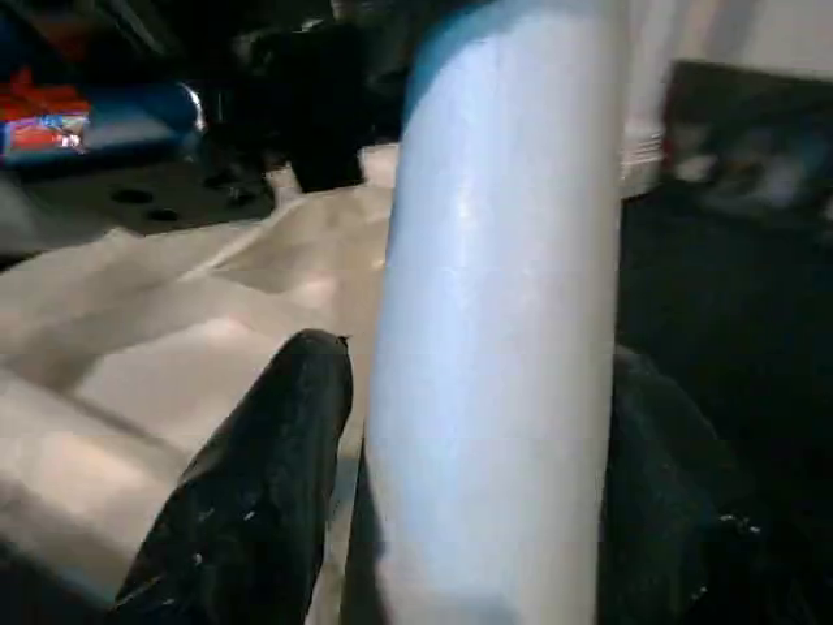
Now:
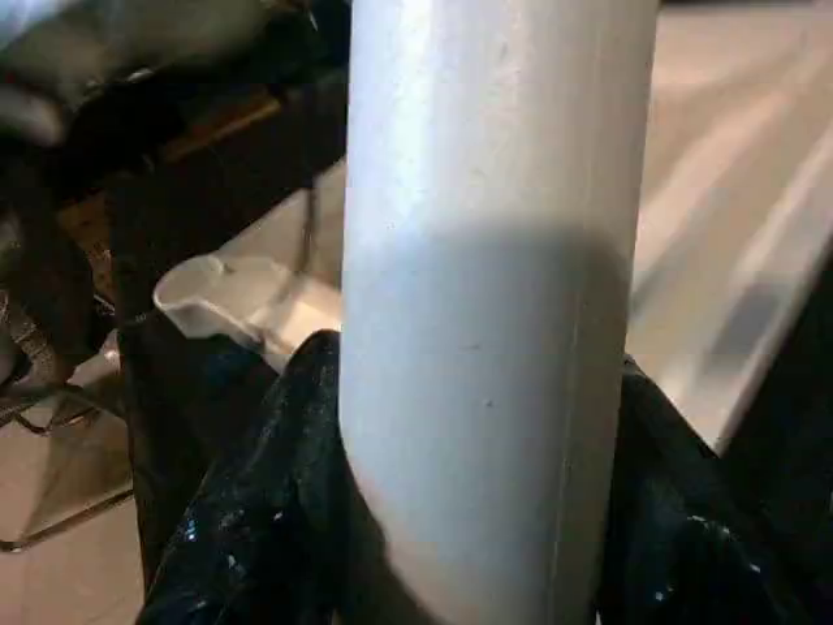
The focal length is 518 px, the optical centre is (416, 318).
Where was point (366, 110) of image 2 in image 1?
moved
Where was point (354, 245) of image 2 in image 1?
moved
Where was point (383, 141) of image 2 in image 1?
moved
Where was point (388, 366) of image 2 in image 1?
moved
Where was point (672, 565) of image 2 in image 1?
on the gripper
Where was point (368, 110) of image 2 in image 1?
moved
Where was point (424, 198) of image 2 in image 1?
moved
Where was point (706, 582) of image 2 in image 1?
on the gripper
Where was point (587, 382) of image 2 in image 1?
on the gripper
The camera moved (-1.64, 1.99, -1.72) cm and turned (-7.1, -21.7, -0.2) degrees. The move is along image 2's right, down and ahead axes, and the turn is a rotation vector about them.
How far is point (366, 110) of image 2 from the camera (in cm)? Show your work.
Same point in image 1: it moved, so can't triangulate
Depth by eye ≈ 6.8 cm
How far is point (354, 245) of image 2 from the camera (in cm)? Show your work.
Same point in image 1: it moved, so can't triangulate
Depth by eye ≈ 7.2 cm
